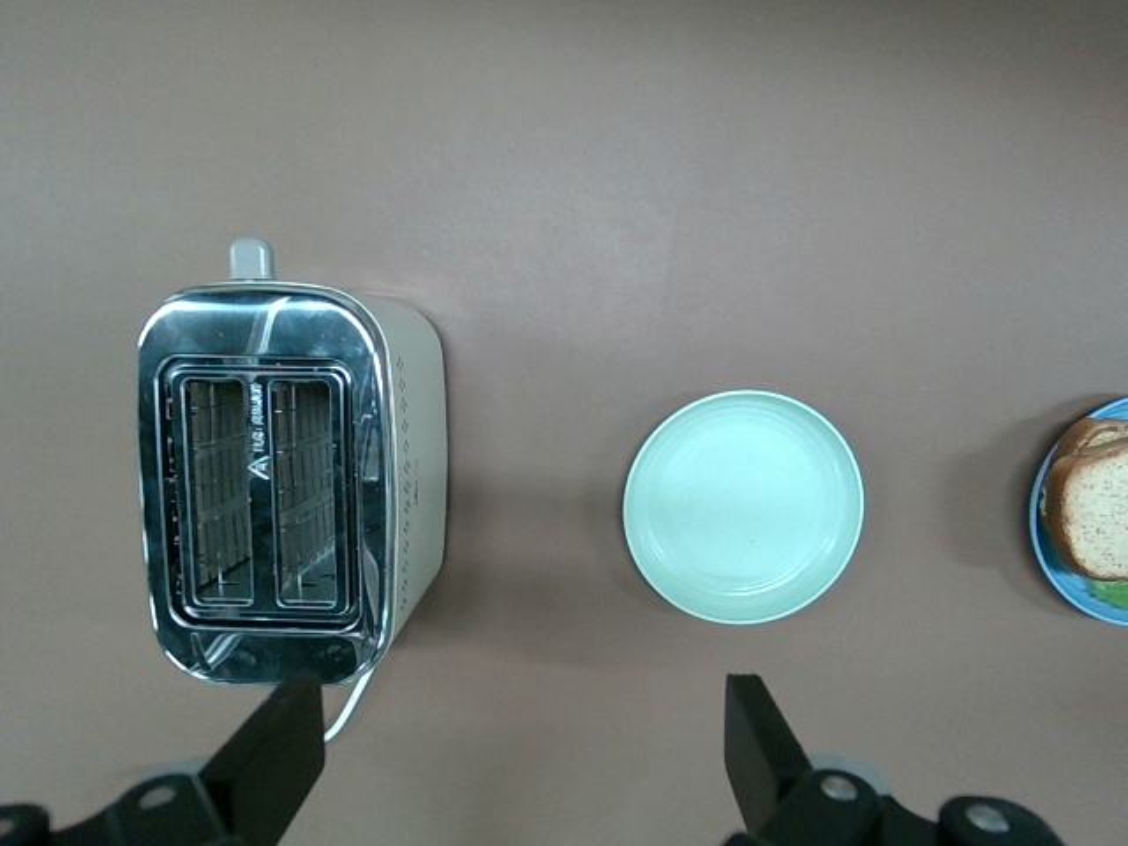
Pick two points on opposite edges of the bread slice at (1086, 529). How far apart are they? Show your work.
Actual size ≈ 9.6 cm
Opposite edges: (1086, 450), (1086, 575)
Size in the image = 575 - 450 = 125 px
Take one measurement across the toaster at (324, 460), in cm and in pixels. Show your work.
Actual size ≈ 21.1 cm
Opposite edges: (140, 460), (446, 460)
Size in the image = 446 - 140 = 306 px
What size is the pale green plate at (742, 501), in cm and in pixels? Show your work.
Actual size ≈ 19.8 cm
Opposite edges: (624, 507), (862, 507)
Size in the image = 862 - 624 = 238 px
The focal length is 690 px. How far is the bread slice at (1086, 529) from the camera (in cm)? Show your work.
Distance = focal length × actual size / size in the image = 690 × 9.6 / 125 = 53.0 cm
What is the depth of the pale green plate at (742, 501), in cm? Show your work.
Distance = focal length × actual size / size in the image = 690 × 19.8 / 238 = 57.4 cm
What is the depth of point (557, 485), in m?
0.591
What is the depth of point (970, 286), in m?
0.561
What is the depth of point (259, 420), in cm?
40.1
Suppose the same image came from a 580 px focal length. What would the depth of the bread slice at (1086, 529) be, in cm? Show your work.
Distance = focal length × actual size / size in the image = 580 × 9.6 / 125 = 44.5 cm
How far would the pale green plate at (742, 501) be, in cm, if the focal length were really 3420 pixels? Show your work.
Distance = focal length × actual size / size in the image = 3420 × 19.8 / 238 = 284.5 cm
